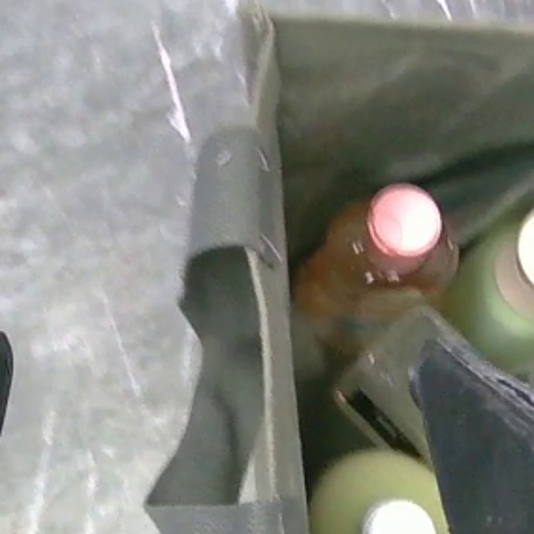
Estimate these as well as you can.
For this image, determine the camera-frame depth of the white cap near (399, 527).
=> 31.6 centimetres
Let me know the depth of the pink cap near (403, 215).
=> 32.1 centimetres
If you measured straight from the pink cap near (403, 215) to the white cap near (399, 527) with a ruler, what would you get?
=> 13.5 centimetres
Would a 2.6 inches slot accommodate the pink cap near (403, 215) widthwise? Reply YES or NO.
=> YES
